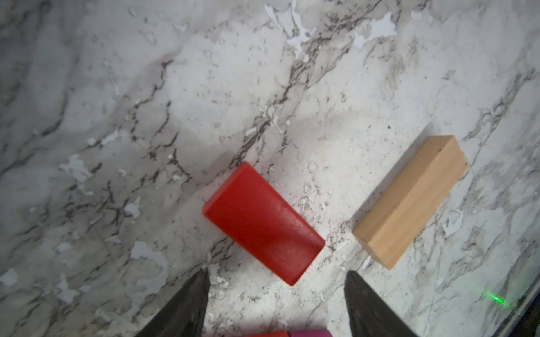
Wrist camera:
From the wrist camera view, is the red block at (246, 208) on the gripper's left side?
yes
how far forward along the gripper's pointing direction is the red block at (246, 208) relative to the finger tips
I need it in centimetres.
Around 0.7 centimetres to go.
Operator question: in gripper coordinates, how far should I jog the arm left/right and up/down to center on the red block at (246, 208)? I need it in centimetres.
Move the gripper 1.2 centimetres left and 3.5 centimetres up.
